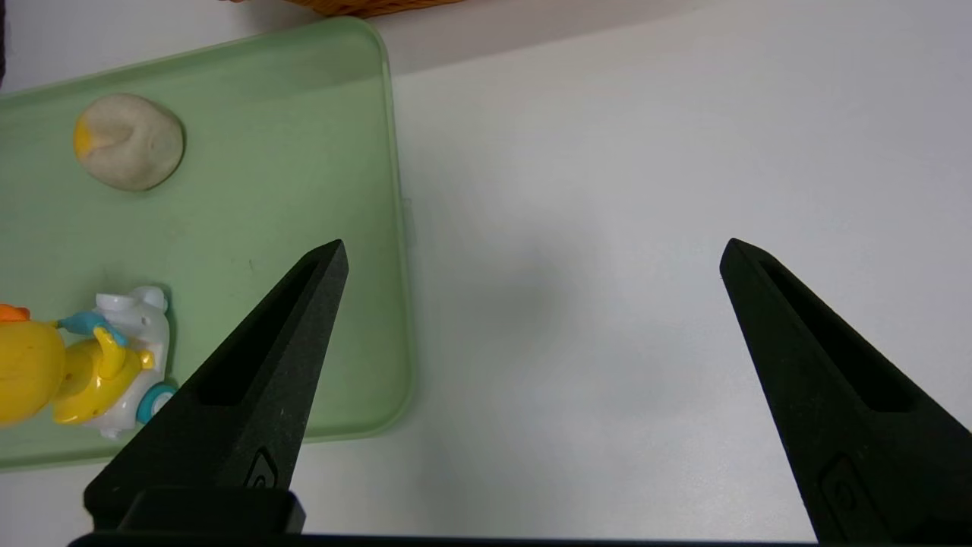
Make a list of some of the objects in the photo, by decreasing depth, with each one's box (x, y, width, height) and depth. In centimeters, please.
- green tray: [0, 18, 414, 450]; 32.8 cm
- beige round toy: [74, 93, 110, 98]; 31.0 cm
- yellow rubber duck: [0, 304, 154, 123]; 26.7 cm

